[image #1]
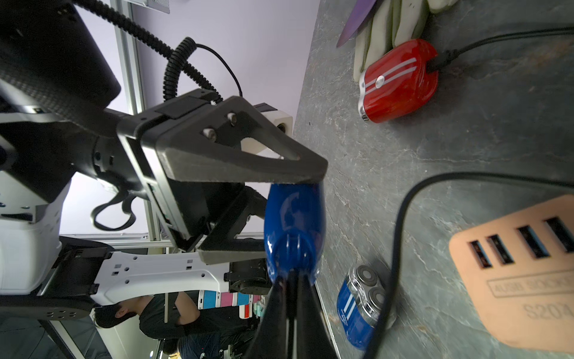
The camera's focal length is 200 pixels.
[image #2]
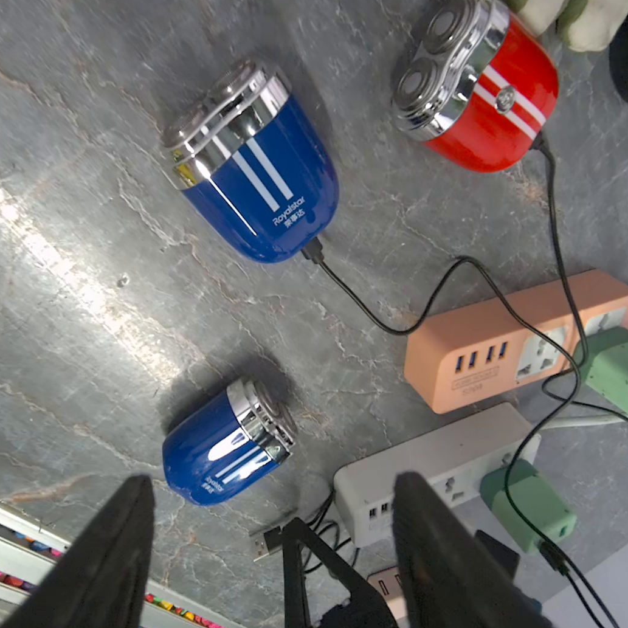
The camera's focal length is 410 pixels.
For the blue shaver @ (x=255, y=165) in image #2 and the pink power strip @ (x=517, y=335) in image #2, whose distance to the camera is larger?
the pink power strip
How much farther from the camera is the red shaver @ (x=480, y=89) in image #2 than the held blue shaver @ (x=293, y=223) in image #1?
7.1 cm
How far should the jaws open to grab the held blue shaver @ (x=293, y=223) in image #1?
3.0 cm
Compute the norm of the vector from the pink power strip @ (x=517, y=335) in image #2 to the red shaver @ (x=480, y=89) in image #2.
14.9 cm
